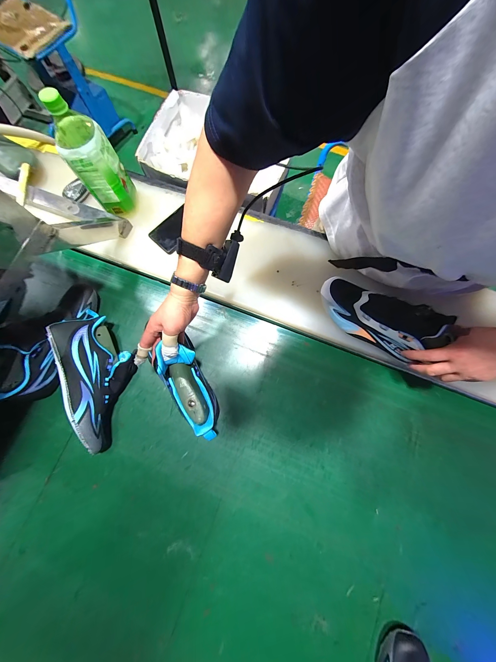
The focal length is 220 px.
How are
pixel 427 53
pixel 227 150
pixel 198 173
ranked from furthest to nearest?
pixel 198 173 → pixel 227 150 → pixel 427 53

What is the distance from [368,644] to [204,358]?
602 mm

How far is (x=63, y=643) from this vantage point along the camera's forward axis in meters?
0.417

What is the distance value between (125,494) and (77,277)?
519 mm

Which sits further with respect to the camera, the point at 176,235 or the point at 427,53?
the point at 176,235

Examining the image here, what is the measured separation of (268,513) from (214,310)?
1.463 ft

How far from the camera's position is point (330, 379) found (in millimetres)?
508

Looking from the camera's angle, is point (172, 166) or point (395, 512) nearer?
point (395, 512)

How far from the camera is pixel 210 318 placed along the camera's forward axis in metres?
0.543

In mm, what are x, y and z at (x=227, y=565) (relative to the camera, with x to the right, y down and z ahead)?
(-40, 451, 431)

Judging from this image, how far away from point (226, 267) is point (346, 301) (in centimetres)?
24.8

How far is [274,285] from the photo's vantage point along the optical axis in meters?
0.516

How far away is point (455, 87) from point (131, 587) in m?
0.783

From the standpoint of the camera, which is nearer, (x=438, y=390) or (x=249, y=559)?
(x=249, y=559)

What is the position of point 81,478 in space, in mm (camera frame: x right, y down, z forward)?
(-354, 314, 476)

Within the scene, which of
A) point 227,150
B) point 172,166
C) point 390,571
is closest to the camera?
point 227,150

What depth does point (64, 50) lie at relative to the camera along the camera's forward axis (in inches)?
59.39

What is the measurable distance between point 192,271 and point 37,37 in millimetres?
2269

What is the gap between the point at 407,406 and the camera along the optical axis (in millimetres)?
496

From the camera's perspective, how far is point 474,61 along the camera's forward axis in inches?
4.98

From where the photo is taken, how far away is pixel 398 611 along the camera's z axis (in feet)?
1.367

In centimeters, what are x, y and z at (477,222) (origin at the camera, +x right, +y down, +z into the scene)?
(18.5, -8.8, 18.1)

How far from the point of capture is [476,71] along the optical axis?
12.8 centimetres
